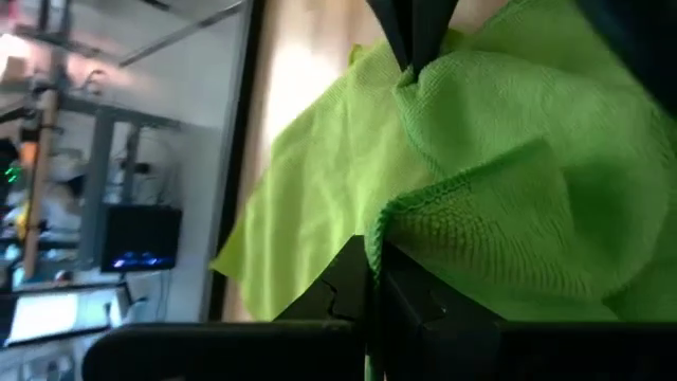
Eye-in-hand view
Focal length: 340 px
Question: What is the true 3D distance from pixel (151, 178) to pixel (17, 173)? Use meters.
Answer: approx. 0.89 m

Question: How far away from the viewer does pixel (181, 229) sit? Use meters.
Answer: approx. 2.74 m

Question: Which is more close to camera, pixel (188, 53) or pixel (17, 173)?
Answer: pixel (17, 173)

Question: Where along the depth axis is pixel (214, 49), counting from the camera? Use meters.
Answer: approx. 2.60 m

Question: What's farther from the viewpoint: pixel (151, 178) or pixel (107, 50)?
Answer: pixel (107, 50)

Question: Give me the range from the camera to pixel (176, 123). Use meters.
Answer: approx. 2.97 m

